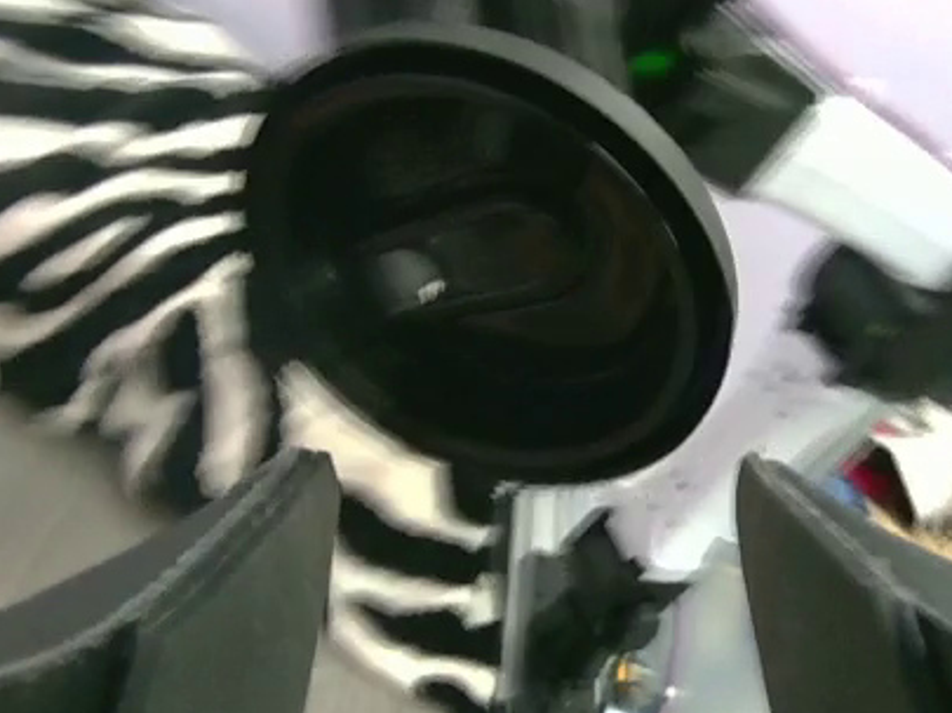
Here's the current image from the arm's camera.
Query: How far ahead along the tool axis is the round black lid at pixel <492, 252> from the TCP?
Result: approximately 4.2 cm
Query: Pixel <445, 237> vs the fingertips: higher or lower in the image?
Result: higher
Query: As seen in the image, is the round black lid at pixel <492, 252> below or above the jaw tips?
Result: above
